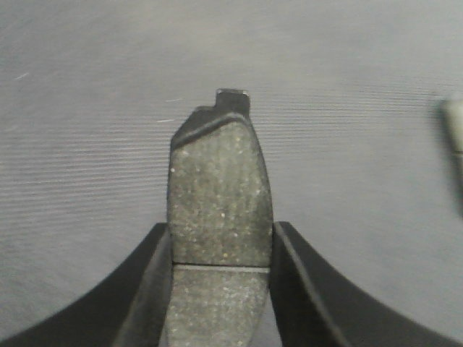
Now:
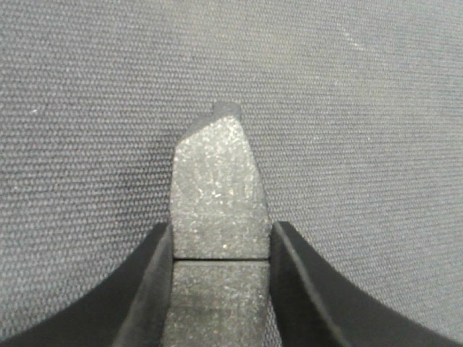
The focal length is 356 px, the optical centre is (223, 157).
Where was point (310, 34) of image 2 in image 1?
[241, 27]
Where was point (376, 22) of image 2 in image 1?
[295, 19]
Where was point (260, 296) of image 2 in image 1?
moved
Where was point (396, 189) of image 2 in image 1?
[306, 146]
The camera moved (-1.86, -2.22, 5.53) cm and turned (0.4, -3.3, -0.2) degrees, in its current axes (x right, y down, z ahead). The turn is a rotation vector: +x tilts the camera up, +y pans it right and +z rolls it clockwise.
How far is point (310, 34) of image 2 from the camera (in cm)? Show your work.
Match in image 1: (241, 27)
Lens distortion: small
With the camera's turn undone = (241, 27) rotated by (-0.4, 3.3, 0.2) degrees = (262, 29)
Disparity in x = 262 - 310 = -48 px
Pixels from centre = 262 - 223 = 39 px
Depth = (focal length * move right - pixels from centre * move ahead) / disparity = (356 * (-1.86) - 39 * 5.53) / (-48) = (-662.16 - 215.67) / (-48) = -877.83 / (-48) = 18.3 cm
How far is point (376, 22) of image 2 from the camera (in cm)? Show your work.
Match in image 1: (295, 19)
Lens distortion: small
With the camera's turn undone = (295, 19) rotated by (-0.4, 3.3, 0.2) degrees = (317, 20)
Disparity in x = 317 - 376 = -59 px
Pixels from centre = 317 - 223 = 94 px
Depth = (focal length * move right - pixels from centre * move ahead) / disparity = (356 * (-1.86) - 94 * 5.53) / (-59) = (-662.16 - 519.82) / (-59) = -1181.98 / (-59) = 20.0 cm
